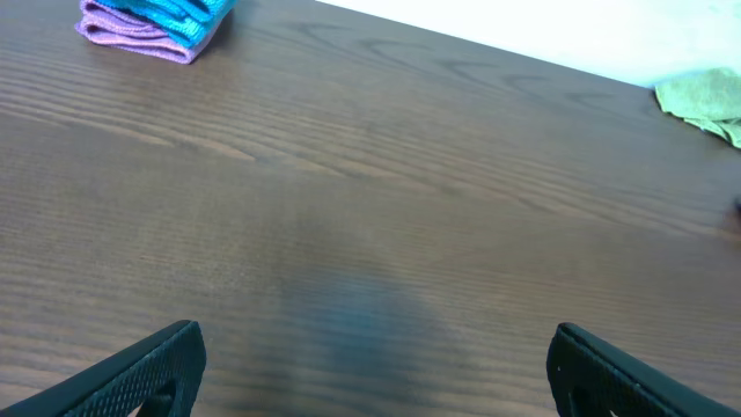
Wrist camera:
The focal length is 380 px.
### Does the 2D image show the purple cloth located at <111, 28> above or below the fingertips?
In the 2D image, the purple cloth located at <111, 28> is above the fingertips.

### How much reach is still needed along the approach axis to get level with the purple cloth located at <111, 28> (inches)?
The forward offset of the purple cloth located at <111, 28> from the gripper's fingertips along the gripper's axis is 12.1 inches.

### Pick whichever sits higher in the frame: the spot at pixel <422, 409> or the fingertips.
In the frame, the fingertips appear higher than the spot at pixel <422, 409>.

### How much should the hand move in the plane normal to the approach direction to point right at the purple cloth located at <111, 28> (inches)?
The alignment correction needed for the purple cloth located at <111, 28> in the gripper's own frame is 9.5 inches left and 2.8 inches up.

